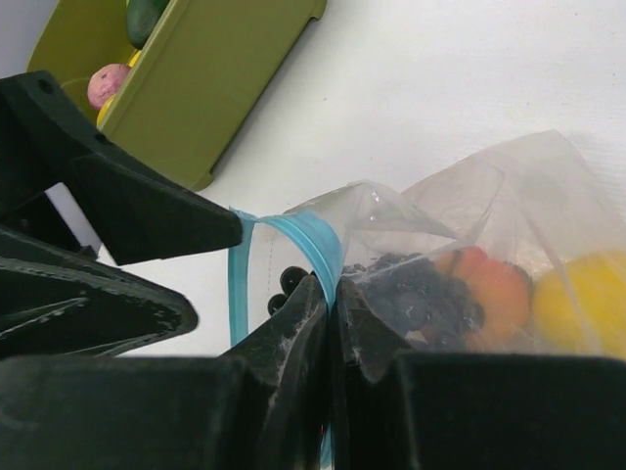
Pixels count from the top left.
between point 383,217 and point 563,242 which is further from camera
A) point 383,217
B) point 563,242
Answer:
A
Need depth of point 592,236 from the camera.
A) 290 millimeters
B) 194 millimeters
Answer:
A
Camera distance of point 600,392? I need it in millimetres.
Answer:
32 millimeters
